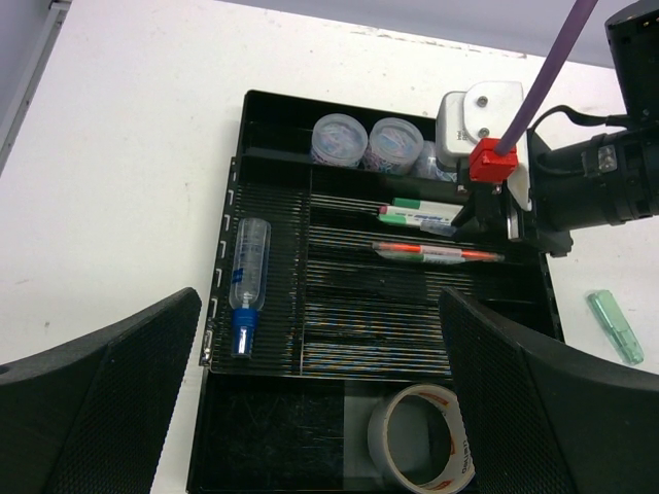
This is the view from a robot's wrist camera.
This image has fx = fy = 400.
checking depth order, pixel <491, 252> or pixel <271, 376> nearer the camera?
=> Comparing pixel <491, 252> and pixel <271, 376>, the smaller distance from the camera belongs to pixel <271, 376>.
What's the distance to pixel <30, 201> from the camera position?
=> Along the camera's viewing axis, pixel <30, 201> is 389 mm out.
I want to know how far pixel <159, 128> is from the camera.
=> In camera coordinates, pixel <159, 128> has a depth of 452 mm.
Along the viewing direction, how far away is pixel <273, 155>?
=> Judging by eye, pixel <273, 155> is 462 mm from the camera.
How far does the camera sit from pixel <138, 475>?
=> Looking through the camera, pixel <138, 475> is about 105 mm away.
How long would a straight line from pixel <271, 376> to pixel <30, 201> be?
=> Pixel <30, 201> lies at a distance from pixel <271, 376> of about 297 mm.
